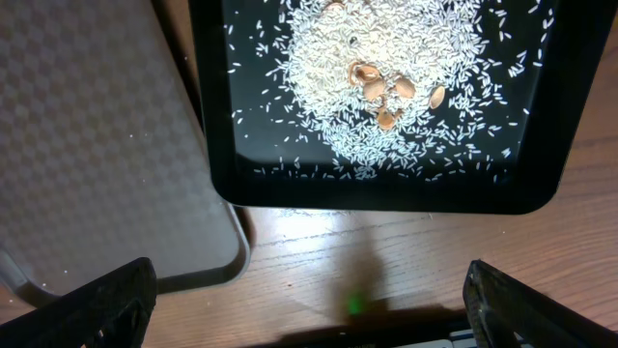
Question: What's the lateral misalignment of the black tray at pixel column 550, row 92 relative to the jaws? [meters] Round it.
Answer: Right: 0.19m.

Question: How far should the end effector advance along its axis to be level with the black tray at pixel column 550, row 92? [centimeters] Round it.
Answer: 17cm.

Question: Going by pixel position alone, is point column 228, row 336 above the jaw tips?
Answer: No.

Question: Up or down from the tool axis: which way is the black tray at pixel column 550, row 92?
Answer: Up.

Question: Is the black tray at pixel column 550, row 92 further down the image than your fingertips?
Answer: No.

